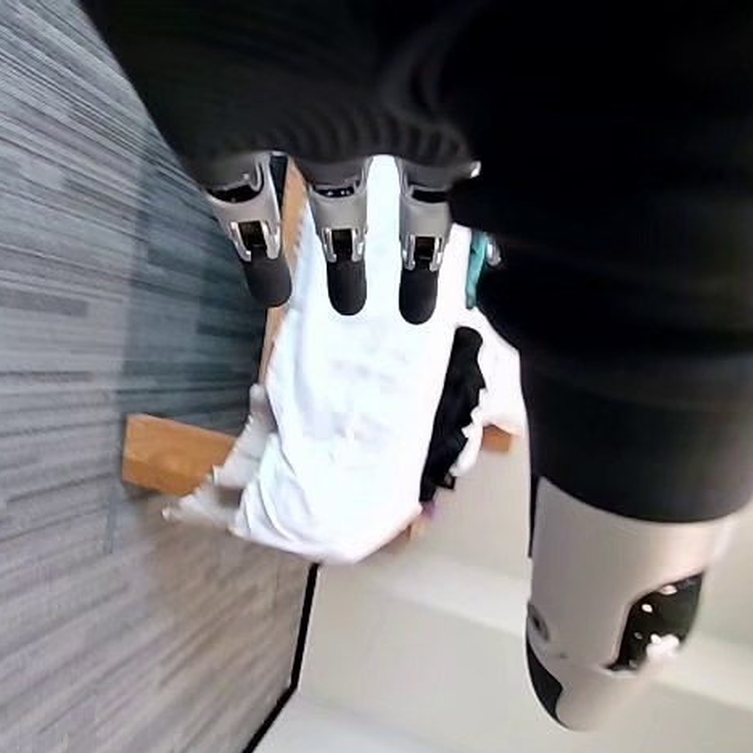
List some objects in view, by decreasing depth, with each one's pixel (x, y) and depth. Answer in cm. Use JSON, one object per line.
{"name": "black cloth", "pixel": [464, 383], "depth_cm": 91.9}
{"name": "white cloth", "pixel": [353, 401], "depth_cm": 81.8}

